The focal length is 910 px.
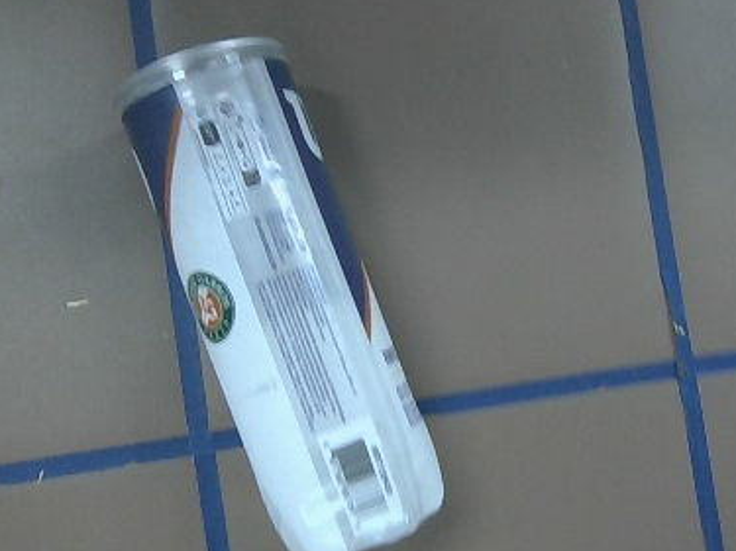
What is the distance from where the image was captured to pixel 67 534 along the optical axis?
0.43m

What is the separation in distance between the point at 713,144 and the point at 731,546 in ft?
0.69

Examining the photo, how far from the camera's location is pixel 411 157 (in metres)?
0.45

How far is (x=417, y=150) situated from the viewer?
45.4cm

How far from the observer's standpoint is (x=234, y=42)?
377 millimetres

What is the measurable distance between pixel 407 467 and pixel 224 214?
0.418 ft

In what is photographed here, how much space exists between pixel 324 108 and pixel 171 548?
0.22m

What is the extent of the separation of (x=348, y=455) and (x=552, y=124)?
20.4 cm

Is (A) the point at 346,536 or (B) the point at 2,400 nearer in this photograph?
(A) the point at 346,536

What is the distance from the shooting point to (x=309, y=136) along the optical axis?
39.3 centimetres

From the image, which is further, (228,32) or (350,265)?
(228,32)

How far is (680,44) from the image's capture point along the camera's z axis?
47.2cm

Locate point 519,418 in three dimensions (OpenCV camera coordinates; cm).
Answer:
(7.5, 7.1, 45.1)

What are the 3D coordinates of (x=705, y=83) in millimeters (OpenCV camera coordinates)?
(178, -102, 472)

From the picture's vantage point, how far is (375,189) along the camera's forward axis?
1.481 ft

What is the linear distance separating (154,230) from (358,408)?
0.462 feet

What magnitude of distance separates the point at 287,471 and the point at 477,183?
17.4cm

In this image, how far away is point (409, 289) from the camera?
45.0 cm

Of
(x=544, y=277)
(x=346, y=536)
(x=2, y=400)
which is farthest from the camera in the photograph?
(x=544, y=277)

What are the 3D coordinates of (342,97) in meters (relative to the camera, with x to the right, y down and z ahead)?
(-0.012, -0.088, 0.452)

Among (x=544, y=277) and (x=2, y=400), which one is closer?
(x=2, y=400)

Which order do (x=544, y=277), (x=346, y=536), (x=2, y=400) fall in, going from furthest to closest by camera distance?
(x=544, y=277)
(x=2, y=400)
(x=346, y=536)

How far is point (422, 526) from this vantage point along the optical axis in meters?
0.44
